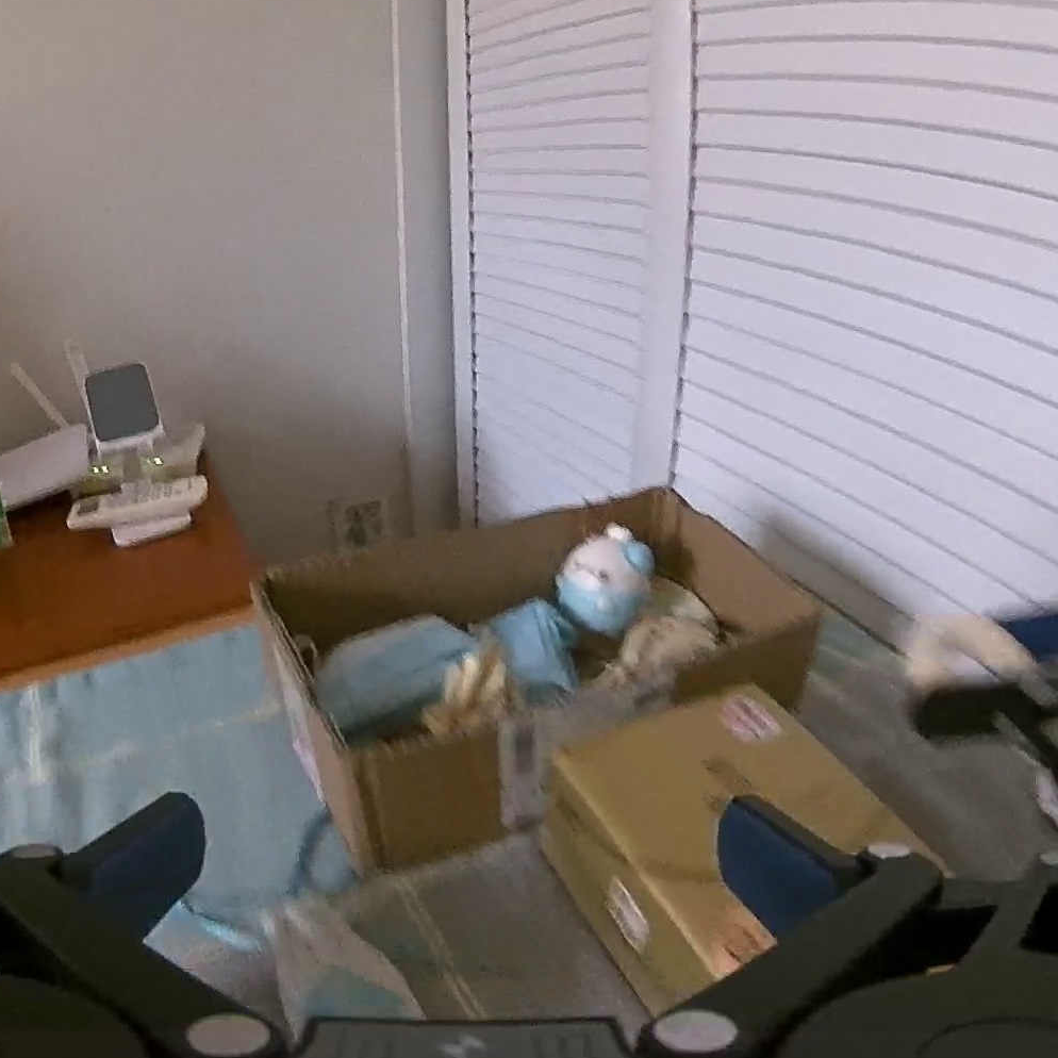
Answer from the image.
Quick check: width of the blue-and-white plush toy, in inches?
1.8 inches
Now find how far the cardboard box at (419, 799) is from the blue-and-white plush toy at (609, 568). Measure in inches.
6.4 inches
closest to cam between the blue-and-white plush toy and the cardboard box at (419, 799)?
the cardboard box
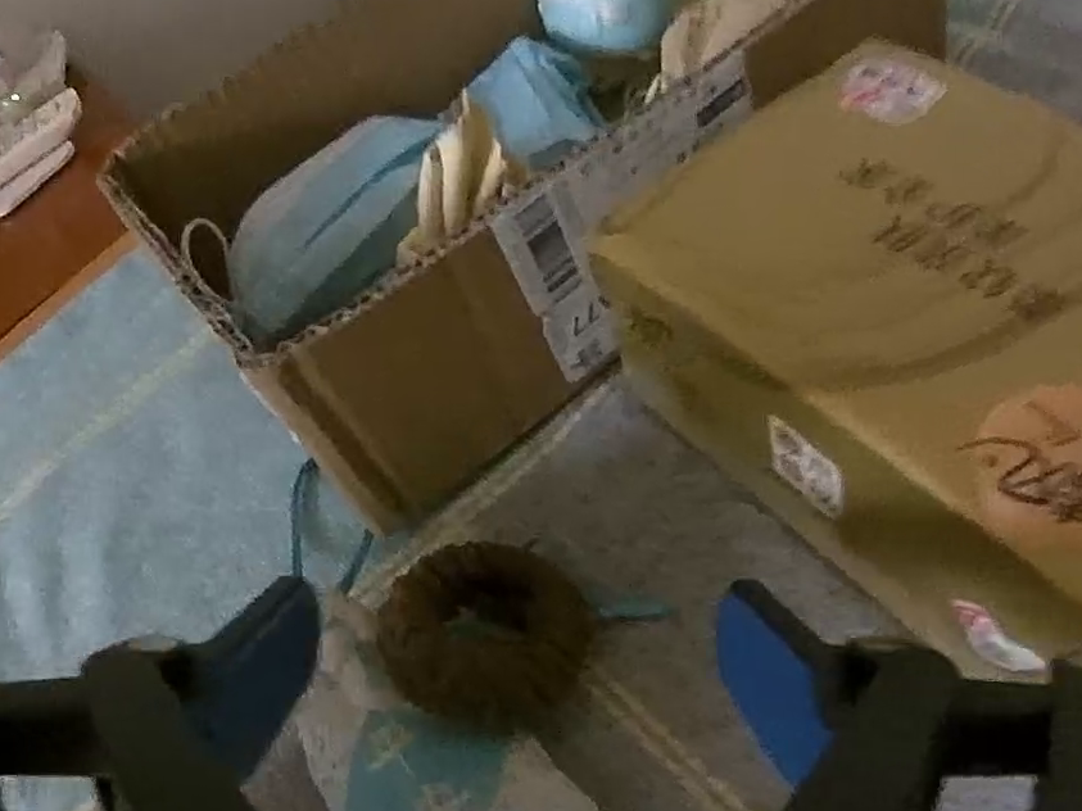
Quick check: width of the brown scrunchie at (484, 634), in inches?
1.6 inches
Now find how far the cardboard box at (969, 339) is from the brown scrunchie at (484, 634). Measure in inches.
4.3 inches
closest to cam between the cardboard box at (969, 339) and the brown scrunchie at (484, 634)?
the cardboard box
